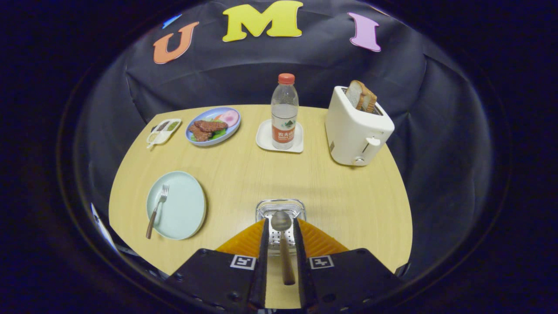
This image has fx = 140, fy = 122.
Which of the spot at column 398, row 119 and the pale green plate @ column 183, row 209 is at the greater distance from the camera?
the spot at column 398, row 119
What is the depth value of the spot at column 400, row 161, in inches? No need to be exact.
approximately 25 in
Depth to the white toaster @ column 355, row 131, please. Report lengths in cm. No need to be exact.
approximately 26 cm
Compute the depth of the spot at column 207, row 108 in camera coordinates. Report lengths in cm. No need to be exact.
approximately 55 cm
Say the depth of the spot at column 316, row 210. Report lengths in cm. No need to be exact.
approximately 29 cm
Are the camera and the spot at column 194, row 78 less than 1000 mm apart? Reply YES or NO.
YES
